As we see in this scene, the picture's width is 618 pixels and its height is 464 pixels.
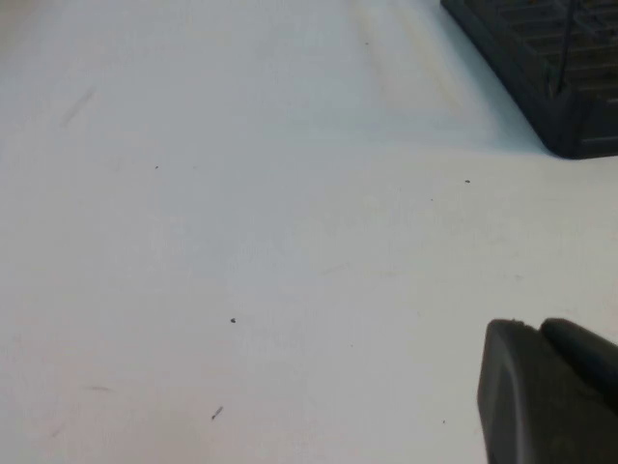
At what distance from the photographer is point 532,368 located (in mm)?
97

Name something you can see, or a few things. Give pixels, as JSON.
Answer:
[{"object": "rack", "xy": [570, 98]}]

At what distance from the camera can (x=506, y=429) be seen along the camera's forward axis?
0.099 m

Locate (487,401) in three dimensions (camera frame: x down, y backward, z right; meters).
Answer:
(0.031, -0.113, 0.034)

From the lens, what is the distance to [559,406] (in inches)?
3.41

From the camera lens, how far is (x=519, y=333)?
0.113 meters

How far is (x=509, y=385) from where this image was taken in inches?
3.81

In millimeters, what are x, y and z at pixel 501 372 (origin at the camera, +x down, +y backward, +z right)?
(24, -103, 33)

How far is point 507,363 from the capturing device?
0.100m

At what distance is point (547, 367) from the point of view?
0.097m

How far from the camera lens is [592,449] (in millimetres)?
77
